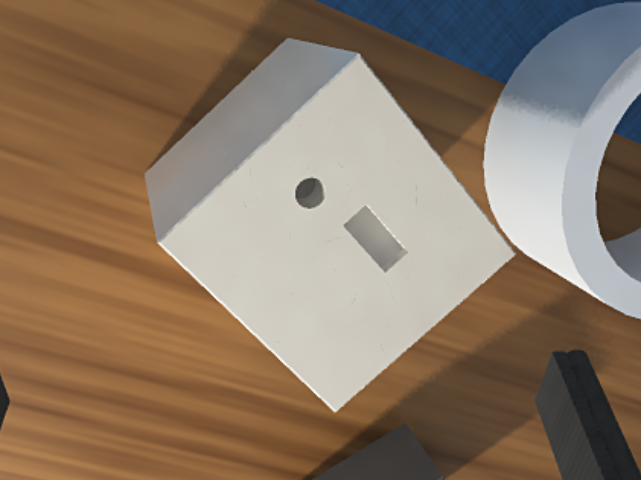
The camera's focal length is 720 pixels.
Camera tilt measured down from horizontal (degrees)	66
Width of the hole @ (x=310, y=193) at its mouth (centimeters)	0.7
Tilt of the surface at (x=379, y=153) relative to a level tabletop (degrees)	0
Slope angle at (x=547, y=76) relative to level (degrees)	90
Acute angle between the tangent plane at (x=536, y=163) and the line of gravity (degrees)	0
